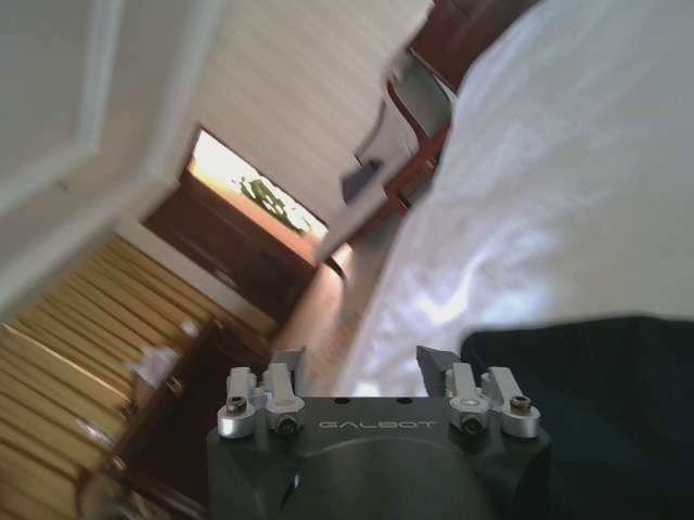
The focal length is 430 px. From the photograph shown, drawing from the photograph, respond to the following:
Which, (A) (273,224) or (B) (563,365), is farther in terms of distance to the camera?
(A) (273,224)

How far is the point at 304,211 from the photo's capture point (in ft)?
15.872

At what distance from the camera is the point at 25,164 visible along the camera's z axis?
3.077 m

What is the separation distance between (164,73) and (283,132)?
1.147 metres

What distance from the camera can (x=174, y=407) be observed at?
8.353ft

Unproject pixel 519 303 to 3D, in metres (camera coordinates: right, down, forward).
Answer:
(0.167, 0.038, 0.398)

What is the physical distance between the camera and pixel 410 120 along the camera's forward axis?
2796 millimetres

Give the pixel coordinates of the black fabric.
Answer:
(607, 401)

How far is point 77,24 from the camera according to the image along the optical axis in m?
2.627

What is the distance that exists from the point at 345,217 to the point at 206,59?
1.903 m

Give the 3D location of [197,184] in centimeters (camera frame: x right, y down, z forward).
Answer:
(-166.7, -91.3, 492.4)

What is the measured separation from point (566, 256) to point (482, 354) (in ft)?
0.392

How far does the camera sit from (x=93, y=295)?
4.052m

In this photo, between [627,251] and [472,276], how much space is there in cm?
17.9

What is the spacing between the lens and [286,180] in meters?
4.404

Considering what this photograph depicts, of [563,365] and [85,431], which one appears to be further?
[85,431]

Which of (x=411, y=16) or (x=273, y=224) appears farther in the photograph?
(x=273, y=224)

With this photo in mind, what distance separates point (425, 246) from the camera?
72.8 cm
